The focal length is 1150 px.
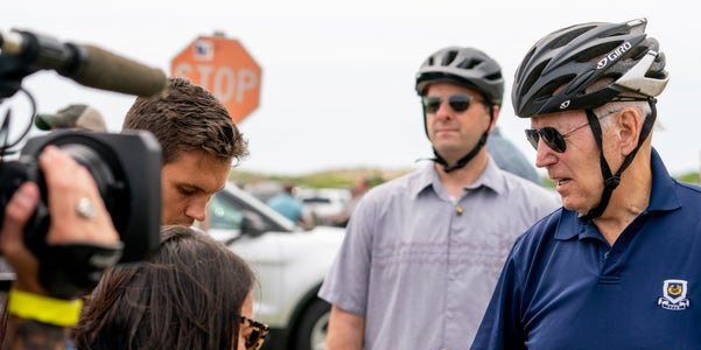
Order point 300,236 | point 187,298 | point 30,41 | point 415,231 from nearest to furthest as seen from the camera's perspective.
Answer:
point 30,41 < point 187,298 < point 415,231 < point 300,236

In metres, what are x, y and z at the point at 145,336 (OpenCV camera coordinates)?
(-0.55, 0.44, 3.09)

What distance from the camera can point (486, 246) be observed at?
536cm

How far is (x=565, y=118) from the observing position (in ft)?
12.4

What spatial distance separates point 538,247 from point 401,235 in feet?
5.73

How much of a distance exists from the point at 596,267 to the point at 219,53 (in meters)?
7.89

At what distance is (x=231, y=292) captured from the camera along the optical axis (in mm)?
3256

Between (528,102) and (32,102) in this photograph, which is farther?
(528,102)

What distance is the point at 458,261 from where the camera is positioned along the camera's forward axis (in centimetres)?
533

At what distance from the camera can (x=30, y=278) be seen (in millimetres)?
1868

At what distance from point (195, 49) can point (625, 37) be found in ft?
24.5

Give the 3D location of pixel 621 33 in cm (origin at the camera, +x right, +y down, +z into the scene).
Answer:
(93, -49, 392)

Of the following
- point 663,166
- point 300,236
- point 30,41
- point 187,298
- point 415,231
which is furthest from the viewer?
point 300,236

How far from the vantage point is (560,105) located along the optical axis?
3.77 metres

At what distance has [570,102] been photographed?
375 centimetres

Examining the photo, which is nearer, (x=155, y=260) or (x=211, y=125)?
(x=155, y=260)

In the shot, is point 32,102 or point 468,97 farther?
point 468,97

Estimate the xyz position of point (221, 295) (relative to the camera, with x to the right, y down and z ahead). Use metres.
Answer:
(-0.36, 0.34, 3.23)

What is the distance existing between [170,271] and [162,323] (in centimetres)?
17

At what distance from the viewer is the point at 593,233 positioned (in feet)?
11.9

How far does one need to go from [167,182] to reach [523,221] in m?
2.04

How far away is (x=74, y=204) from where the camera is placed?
1.80 meters

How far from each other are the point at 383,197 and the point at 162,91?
356cm
